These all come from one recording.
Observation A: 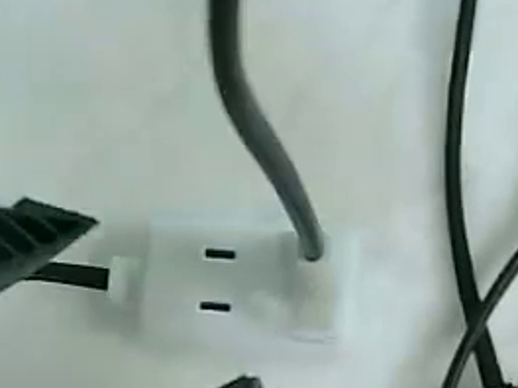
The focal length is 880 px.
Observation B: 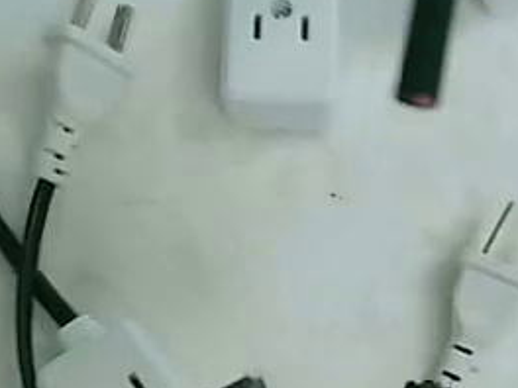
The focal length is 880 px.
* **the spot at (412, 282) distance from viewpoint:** 0.224 metres.
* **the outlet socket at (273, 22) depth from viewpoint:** 0.228 metres.
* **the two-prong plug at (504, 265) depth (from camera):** 0.219 metres.
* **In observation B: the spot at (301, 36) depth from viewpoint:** 0.227 metres.
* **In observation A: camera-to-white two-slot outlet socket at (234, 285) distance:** 0.211 metres.
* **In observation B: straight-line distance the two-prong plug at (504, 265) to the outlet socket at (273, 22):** 0.084 metres.
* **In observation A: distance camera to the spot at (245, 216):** 0.215 metres.
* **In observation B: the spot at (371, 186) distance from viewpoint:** 0.233 metres.
